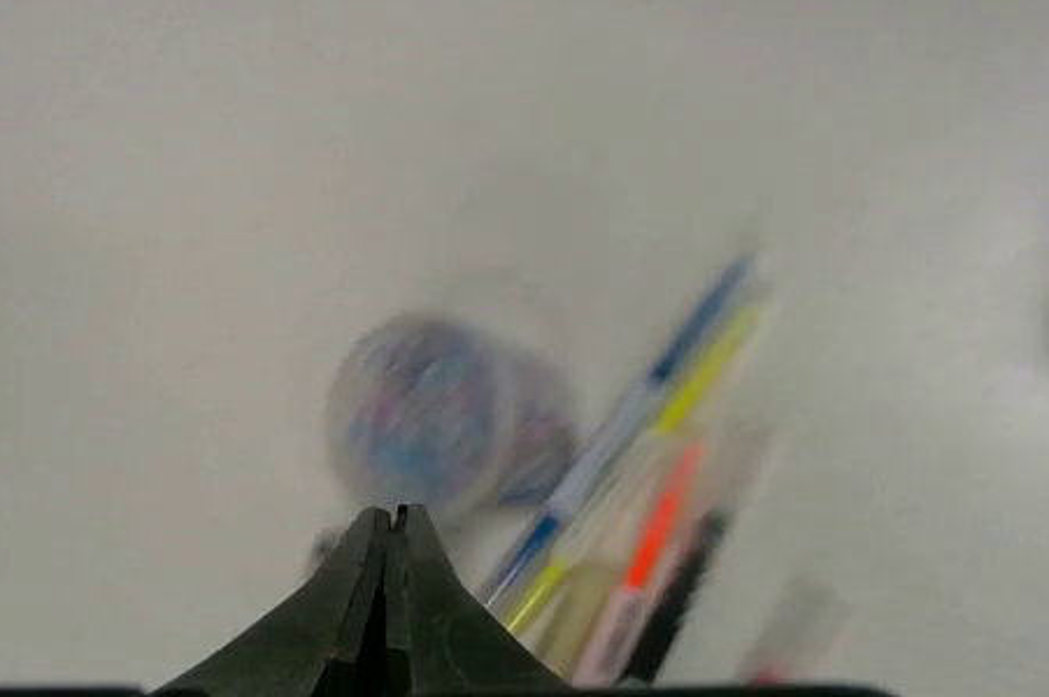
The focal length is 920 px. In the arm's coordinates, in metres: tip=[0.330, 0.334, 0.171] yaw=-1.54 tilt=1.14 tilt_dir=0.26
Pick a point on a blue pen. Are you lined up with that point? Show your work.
Blue pen: pixel (638, 405)
Where the gripper would land if lowered vertically: (626, 558)
Error right in the picture ≈ 0.007 m
Error up in the picture ≈ 0.045 m
Picture right, in the arm's axes = (cos(yaw), sin(yaw)) = (cos(-1.54), sin(-1.54)) = (0.031, -1.000)
Picture up, in the arm's axes = (-sin(yaw), cos(yaw)) = (1.000, 0.031)
Move = error right · picture right + error up · picture up = 0.007 · (0.031, -1.000) + 0.045 · (1.000, 0.031) = (0.045, -0.006) m
Goal = tip + move = (0.330, 0.334) + (0.045, -0.006) = (0.375, 0.328) m
Distance to move = √(0.045² + (-0.006)²) = 0.045 m
Lined up (within 0.02 m)? 0.045 ≥ 0.02, so no
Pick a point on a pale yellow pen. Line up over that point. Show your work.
Pale yellow pen: pixel (710, 365)
Where the gripper would land if lowered vertically: (626, 558)
Error right in the picture ≈ 0.029 m
Error up in the picture ≈ 0.054 m
Picture right, in the arm's axes = (cos(yaw), sin(yaw)) = (cos(-1.54), sin(-1.54)) = (0.031, -1.000)
Picture up, in the arm's axes = (-sin(yaw), cos(yaw)) = (1.000, 0.031)
Move = error right · picture right + error up · picture up = 0.029 · (0.031, -1.000) + 0.054 · (1.000, 0.031) = (0.055, -0.027) m
Goal = tip + move = (0.330, 0.334) + (0.055, -0.027) = (0.385, 0.307) m
Distance to move = √(0.055² + (-0.027)²) = 0.061 m
Lined up before the move (within 0.02 m)? 0.061 ≥ 0.02, so no
